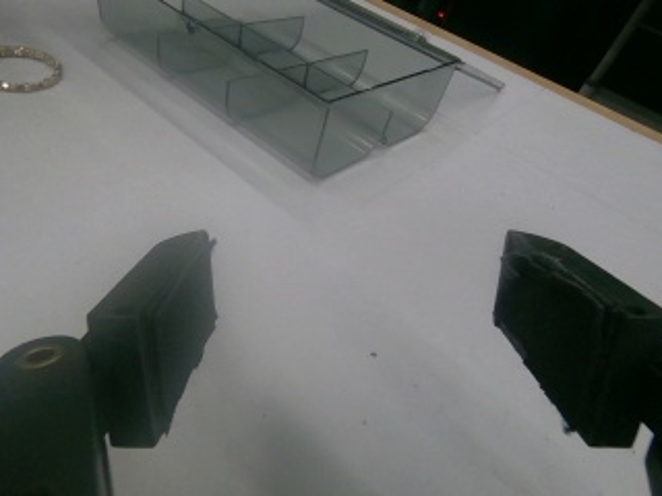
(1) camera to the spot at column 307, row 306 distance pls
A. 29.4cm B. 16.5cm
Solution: B
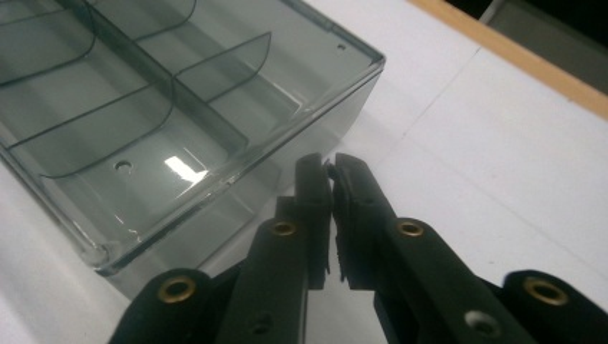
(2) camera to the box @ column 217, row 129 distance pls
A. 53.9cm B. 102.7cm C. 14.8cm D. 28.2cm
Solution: C
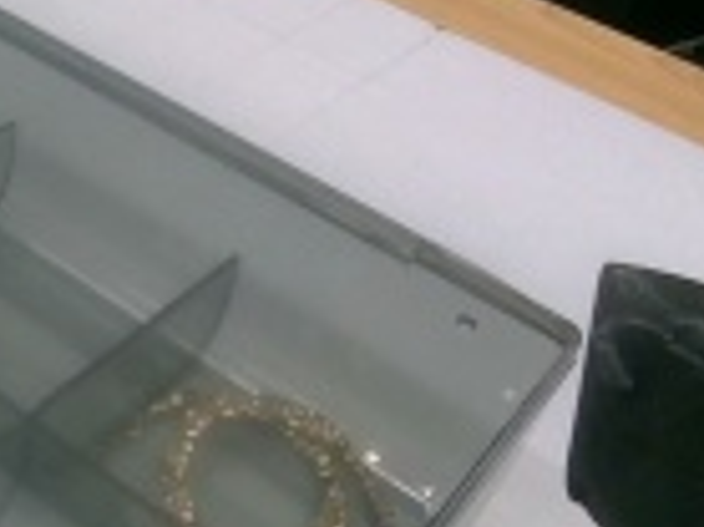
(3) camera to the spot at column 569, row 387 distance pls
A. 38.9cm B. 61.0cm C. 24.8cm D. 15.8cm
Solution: C
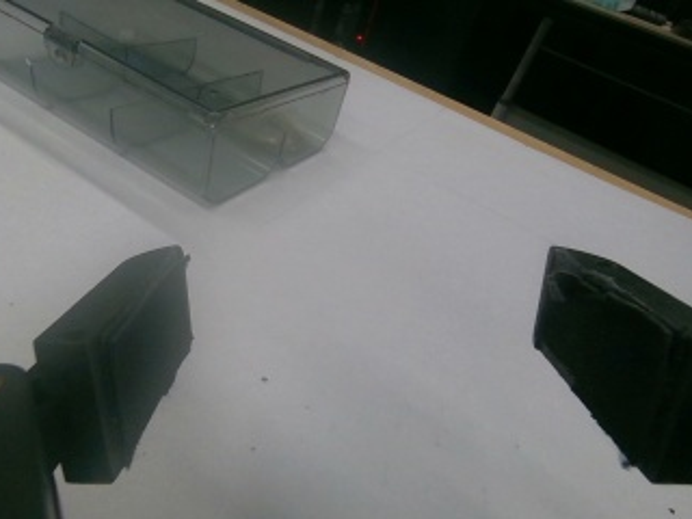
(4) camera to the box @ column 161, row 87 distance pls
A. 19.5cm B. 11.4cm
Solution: A
